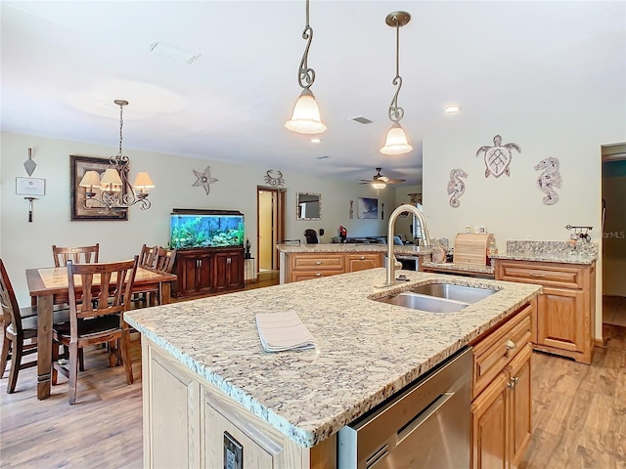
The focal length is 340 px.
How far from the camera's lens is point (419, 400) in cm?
85

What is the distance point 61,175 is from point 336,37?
444 centimetres

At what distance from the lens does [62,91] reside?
2.87m

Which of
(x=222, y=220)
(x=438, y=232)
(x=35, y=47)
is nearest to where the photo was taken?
(x=35, y=47)

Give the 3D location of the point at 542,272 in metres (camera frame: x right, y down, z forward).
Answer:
(2.10, 0.35, 3.09)

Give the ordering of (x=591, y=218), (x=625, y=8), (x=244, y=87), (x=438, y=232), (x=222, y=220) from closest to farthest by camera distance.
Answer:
(x=625, y=8) → (x=244, y=87) → (x=591, y=218) → (x=438, y=232) → (x=222, y=220)

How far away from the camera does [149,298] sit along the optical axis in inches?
145

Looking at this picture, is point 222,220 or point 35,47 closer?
point 35,47

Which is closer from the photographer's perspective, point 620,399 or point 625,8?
point 625,8

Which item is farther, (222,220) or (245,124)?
(222,220)

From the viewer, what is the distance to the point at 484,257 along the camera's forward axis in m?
3.64

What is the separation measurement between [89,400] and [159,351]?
1.79 m

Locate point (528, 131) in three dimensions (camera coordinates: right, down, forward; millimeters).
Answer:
(2334, -1117, 3652)

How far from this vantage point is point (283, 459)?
667mm

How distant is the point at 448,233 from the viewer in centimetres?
428

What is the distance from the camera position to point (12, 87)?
9.17 feet

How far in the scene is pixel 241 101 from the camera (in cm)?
311

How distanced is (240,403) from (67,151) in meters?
5.29

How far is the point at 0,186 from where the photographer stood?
4168 millimetres

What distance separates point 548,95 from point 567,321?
200 cm

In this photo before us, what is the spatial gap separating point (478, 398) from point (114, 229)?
5.33 meters

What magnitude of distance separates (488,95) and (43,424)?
13.4 feet

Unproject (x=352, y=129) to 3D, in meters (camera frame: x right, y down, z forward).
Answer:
(0.49, -1.29, 4.13)
